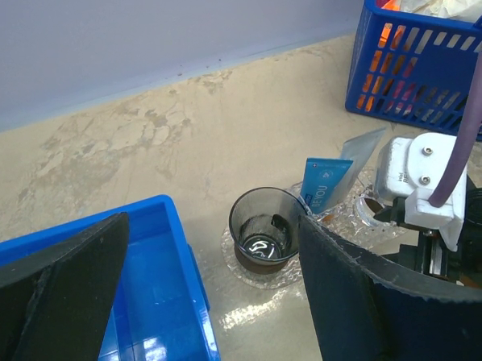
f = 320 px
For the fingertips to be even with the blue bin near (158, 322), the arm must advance 3.1 centimeters.
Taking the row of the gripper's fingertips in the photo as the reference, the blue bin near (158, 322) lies below it.
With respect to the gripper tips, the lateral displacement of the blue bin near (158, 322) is 7.5 centimeters left.
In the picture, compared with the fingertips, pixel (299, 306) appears lower.
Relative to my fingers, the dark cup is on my right.
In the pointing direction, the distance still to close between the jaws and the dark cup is 12.7 centimeters.
